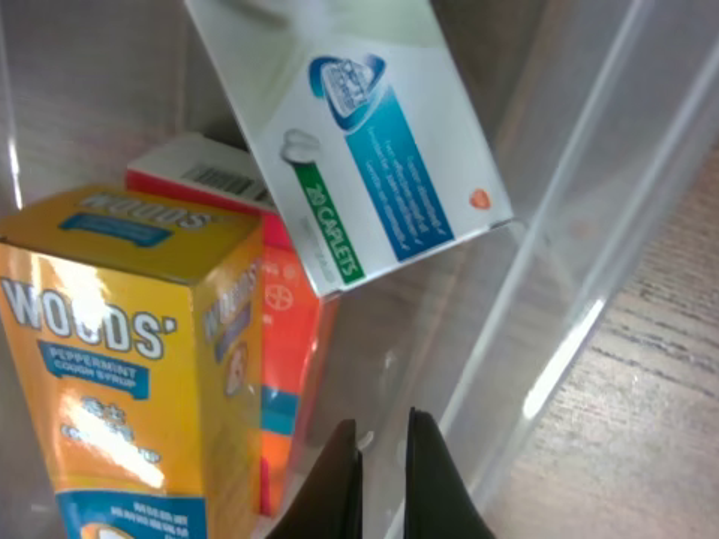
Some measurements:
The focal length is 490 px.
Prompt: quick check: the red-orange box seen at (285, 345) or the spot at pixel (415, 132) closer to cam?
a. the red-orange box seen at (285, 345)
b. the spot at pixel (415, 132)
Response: b.

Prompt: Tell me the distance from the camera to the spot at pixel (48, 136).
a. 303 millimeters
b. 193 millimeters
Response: b.

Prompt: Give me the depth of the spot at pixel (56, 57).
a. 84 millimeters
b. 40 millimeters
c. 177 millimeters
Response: c.

